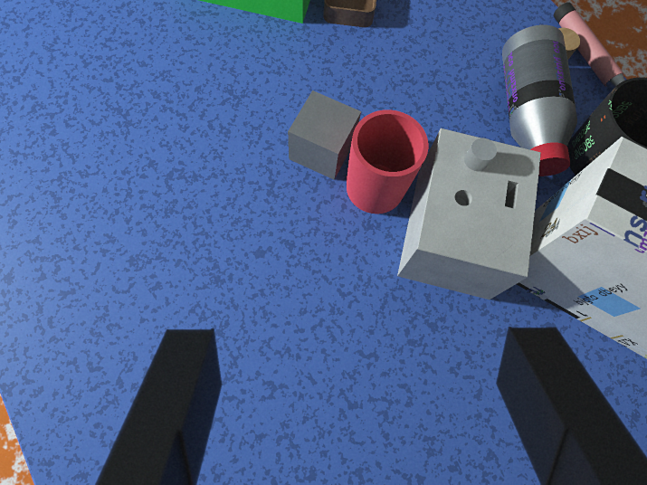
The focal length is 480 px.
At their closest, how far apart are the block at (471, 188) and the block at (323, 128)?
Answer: 59 millimetres.
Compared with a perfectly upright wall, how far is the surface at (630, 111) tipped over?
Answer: 3°.
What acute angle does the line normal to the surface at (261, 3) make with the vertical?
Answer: 90°.
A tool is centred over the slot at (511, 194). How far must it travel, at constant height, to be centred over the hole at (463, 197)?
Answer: 33 millimetres.
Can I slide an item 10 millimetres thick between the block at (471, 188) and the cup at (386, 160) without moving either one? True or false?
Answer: False.
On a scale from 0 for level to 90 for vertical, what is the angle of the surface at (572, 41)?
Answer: 0°.
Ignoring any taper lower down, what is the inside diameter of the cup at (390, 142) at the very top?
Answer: 45 millimetres.
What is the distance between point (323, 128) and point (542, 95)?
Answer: 172 millimetres.
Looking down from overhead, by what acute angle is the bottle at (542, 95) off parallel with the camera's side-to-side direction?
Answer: 88°.
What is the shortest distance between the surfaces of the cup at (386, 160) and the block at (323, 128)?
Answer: 7 millimetres.
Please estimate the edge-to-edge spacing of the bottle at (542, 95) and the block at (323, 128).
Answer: 125 millimetres.
